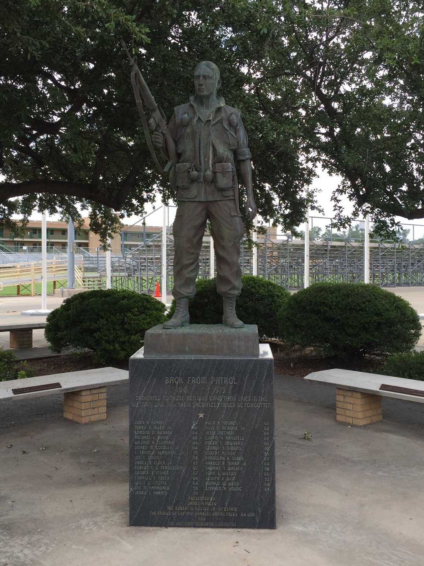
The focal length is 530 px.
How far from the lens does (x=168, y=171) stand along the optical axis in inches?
193

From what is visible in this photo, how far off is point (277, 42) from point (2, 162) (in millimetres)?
5028

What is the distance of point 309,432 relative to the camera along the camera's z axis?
6280mm

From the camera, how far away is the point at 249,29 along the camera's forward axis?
752cm

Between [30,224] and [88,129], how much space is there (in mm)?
60859

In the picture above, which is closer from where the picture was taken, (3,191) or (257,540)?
(257,540)

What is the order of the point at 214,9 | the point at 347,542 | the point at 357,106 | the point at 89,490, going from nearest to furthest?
the point at 347,542
the point at 89,490
the point at 214,9
the point at 357,106

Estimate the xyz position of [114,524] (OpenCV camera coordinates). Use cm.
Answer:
(-74, 181, 403)

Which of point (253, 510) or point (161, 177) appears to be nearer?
point (253, 510)

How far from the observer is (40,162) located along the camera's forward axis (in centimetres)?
993

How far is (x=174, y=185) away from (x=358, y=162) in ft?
13.5

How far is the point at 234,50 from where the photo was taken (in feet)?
24.8

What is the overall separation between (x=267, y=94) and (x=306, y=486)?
7.08 m

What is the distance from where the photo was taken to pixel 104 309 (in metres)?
9.43

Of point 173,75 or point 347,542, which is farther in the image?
point 173,75

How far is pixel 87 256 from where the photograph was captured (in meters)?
38.9

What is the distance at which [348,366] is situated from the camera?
379 inches

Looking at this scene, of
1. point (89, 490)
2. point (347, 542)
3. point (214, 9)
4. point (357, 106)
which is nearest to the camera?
point (347, 542)

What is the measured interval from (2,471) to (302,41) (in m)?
7.32

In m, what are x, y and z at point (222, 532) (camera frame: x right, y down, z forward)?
(0.08, 1.84, 3.96)

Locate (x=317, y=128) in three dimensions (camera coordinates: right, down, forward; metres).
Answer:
(1.77, -2.61, 8.98)

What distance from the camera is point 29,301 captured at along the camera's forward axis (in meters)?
27.7

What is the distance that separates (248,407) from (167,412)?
627 mm
